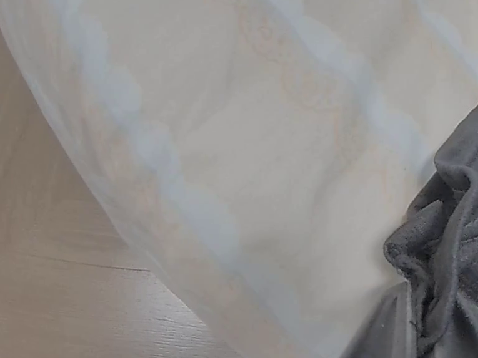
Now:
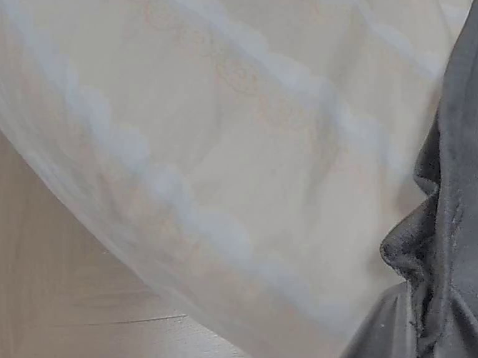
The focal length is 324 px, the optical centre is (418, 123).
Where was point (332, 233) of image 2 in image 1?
[339, 245]
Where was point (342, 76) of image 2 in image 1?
[381, 59]
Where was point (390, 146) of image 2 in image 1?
[423, 152]
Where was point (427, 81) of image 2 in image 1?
[473, 84]
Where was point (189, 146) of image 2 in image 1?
[187, 106]
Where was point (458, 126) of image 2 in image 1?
out of view
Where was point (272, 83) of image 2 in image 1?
[301, 51]
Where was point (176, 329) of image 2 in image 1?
[149, 283]
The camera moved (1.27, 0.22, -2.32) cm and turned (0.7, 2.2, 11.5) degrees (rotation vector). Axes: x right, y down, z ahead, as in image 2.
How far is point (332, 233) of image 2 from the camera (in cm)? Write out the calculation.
Match in image 1: (339, 245)
Lens distortion: too large to triangulate
Estimated depth ≈ 12.2 cm
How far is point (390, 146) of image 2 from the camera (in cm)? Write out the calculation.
Match in image 1: (423, 152)
Lens distortion: small
Without the rotation = (423, 152) rotated by (-0.7, -2.2, -11.5) degrees = (417, 156)
Disparity in x = 417 − 390 = 27 px
Pixels from centre = 417 − 418 = -1 px
Depth = (focal length × move right − pixels from centre × move ahead) / disparity = (324 × 1.27 − (-1) × (-2.32)) / 27 = (411.48 − 2.32) / 27 = 409.16 / 27 = 15.2 cm
